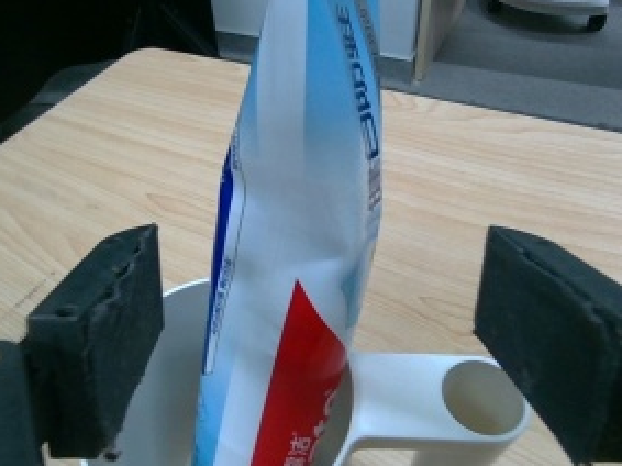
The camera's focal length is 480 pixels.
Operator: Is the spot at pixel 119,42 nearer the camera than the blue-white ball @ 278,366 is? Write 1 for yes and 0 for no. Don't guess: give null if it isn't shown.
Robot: null
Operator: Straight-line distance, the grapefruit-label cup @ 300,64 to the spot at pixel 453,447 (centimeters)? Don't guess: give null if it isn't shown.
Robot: null
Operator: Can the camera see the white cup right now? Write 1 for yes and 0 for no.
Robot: 1
